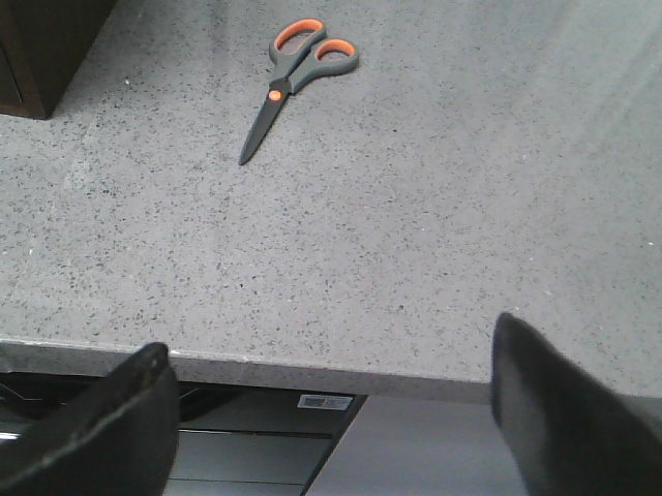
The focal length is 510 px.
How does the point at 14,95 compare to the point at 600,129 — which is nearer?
the point at 14,95

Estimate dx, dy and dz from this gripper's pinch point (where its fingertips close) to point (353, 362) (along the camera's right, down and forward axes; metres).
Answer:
(0.012, 0.043, 0.186)

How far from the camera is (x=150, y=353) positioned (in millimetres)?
104

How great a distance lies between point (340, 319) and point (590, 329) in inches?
6.74

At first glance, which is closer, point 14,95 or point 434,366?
point 434,366

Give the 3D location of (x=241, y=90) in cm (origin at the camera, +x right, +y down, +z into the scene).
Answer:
(-7.2, -12.2, 42.9)

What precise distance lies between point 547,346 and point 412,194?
0.293 metres

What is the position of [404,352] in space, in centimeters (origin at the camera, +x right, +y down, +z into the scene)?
(4.7, 7.2, 31.2)

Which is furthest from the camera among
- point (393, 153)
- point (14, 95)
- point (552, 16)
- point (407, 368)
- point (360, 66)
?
point (552, 16)

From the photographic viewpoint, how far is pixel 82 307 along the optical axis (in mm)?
294

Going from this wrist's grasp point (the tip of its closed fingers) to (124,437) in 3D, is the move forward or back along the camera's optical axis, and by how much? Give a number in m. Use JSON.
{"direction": "back", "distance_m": 0.028}

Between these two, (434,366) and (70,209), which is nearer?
(434,366)

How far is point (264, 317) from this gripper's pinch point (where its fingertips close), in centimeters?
19.8

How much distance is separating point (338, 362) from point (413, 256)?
97 millimetres

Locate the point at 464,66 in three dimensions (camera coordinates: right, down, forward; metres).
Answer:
(0.136, -0.168, 0.508)

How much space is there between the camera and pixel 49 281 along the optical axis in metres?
0.300

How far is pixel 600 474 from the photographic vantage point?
0.075 metres

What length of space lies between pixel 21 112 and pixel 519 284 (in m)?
0.372

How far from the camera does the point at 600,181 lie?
17.26 inches

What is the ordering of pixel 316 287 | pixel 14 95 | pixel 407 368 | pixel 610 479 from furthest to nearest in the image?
pixel 14 95 → pixel 316 287 → pixel 407 368 → pixel 610 479

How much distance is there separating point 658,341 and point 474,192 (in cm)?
16.2

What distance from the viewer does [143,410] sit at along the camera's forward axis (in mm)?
95

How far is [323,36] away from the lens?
483mm

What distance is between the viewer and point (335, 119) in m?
0.428

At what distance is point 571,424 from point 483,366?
0.804 feet

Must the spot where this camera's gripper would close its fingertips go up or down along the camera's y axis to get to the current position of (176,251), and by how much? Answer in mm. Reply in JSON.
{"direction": "up", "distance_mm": 22}

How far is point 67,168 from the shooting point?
1.146ft
